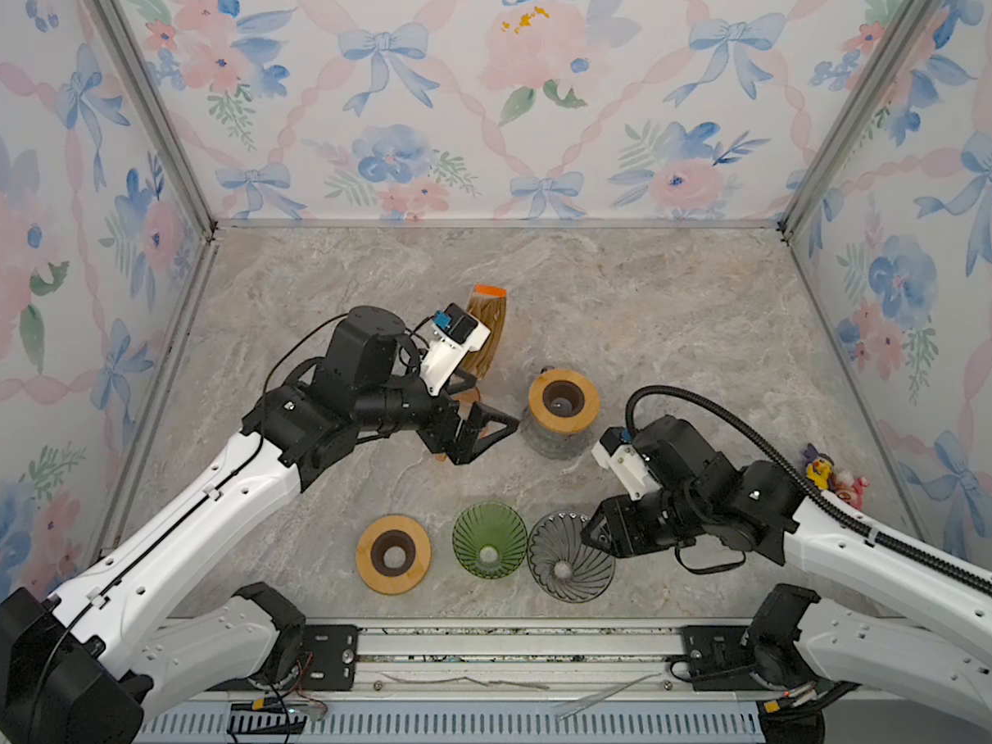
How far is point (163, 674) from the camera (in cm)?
48.6
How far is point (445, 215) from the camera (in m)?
1.28
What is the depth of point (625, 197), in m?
1.25
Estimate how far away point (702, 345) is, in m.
1.06
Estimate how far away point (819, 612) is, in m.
0.65
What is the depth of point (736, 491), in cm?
59.6
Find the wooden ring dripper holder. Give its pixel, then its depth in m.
(578, 421), 0.852 m
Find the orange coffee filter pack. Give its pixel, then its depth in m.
(487, 305), 1.010 m
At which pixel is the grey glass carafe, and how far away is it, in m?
(551, 443), 0.897 m
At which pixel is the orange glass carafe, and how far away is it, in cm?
(467, 402), 63.9 cm
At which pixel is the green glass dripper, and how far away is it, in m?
(490, 541), 0.832 m
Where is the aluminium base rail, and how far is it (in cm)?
(410, 686), 74.1 cm
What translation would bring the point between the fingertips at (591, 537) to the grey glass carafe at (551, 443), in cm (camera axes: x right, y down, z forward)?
-3.6, -9.2, 11.0
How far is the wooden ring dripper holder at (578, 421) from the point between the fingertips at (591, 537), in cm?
14.9
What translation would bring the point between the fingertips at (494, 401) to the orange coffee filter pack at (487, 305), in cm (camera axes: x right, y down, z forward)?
0.4, -10.6, 29.0
